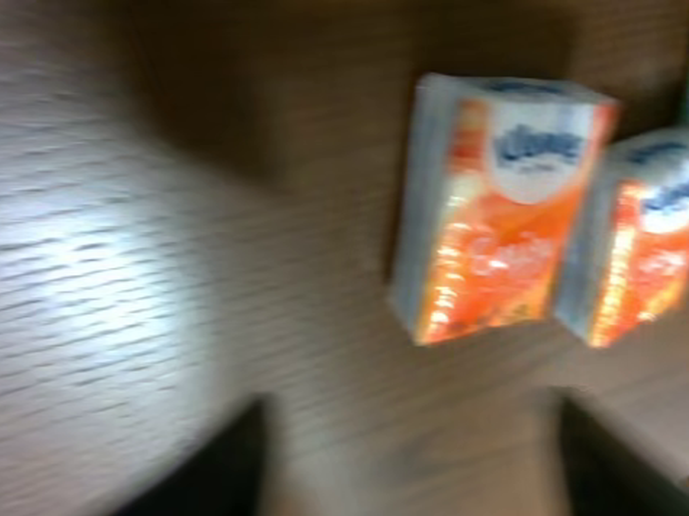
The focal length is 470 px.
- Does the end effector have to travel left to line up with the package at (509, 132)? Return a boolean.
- False
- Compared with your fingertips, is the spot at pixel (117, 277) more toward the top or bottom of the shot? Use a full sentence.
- The spot at pixel (117, 277) is nearer the top of the shot than the fingertips.
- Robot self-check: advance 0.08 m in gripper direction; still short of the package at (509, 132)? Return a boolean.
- False
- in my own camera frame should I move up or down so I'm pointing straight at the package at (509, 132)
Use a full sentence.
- The gripper, to aim squarely at the package at (509, 132), must move in the image up.
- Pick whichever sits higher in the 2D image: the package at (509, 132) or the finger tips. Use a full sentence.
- The package at (509, 132) is higher in the 2D image.
